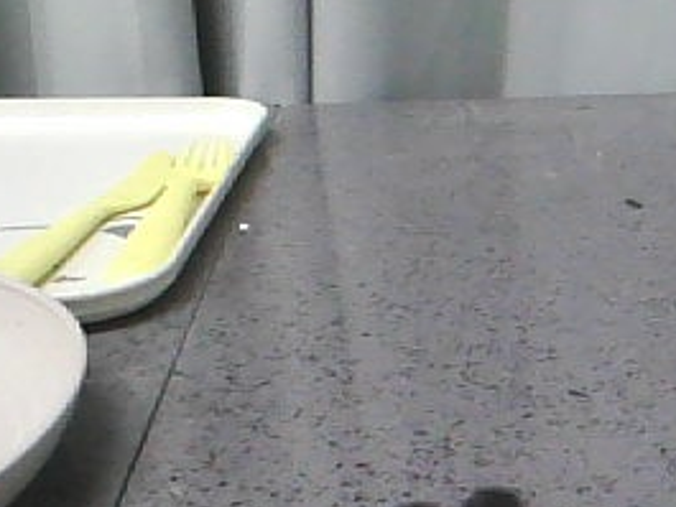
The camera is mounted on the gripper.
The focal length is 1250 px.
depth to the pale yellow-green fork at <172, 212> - 51 centimetres
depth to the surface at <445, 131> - 64 centimetres
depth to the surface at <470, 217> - 52 centimetres
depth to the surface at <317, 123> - 66 centimetres
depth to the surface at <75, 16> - 71 centimetres
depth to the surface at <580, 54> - 72 centimetres
